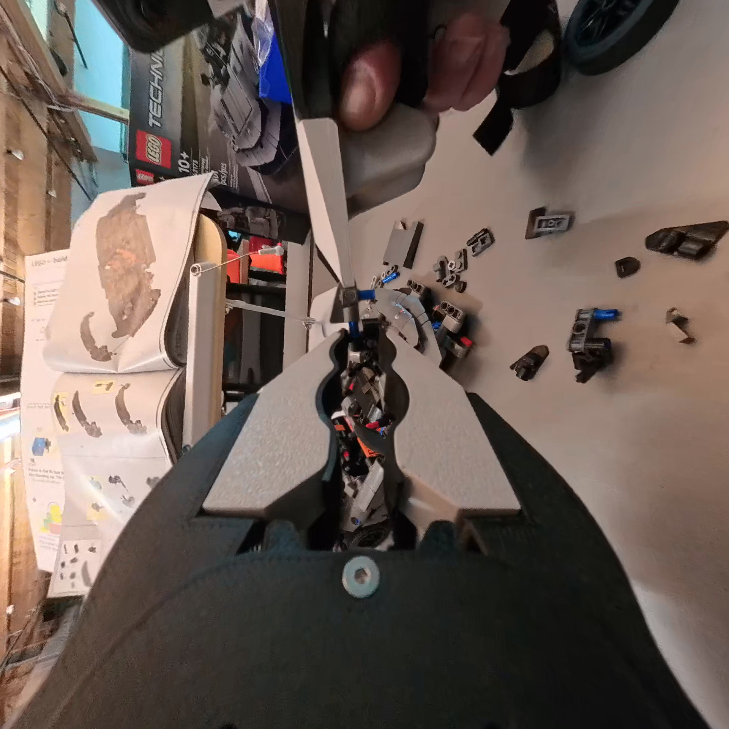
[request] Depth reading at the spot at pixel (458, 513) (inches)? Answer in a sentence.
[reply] Relative to the camera, the spot at pixel (458, 513) sits at a depth of 2.5 inches.
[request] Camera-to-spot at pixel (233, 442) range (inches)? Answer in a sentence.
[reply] The spot at pixel (233, 442) has a depth from the camera of 3.1 inches.
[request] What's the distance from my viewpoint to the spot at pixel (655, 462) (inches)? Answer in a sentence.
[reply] The scene depth at the spot at pixel (655, 462) is 5.2 inches.
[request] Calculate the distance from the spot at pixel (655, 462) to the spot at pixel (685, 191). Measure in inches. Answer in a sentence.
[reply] The segment joining the spot at pixel (655, 462) and the spot at pixel (685, 191) has a length of 4.5 inches.
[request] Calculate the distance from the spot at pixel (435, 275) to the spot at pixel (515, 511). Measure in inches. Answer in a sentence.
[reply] In the real scene, the spot at pixel (435, 275) and the spot at pixel (515, 511) are separated by 8.8 inches, point to point.
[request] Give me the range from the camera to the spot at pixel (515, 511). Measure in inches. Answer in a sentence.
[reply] The spot at pixel (515, 511) lies at roughly 2.5 inches from the camera.
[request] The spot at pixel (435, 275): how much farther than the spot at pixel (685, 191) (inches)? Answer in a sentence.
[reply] The spot at pixel (435, 275) is more remote from the camera than the spot at pixel (685, 191) by 5.2 inches.
